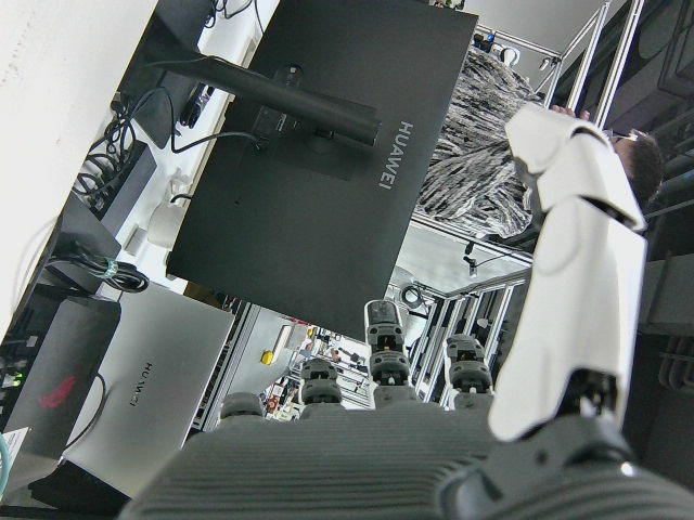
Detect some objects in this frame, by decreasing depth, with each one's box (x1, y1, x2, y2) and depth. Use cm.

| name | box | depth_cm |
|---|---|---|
| silver laptop | [65, 284, 233, 496] | 80.5 |
| black monitor | [168, 0, 476, 338] | 71.2 |
| black cable | [47, 244, 149, 292] | 66.7 |

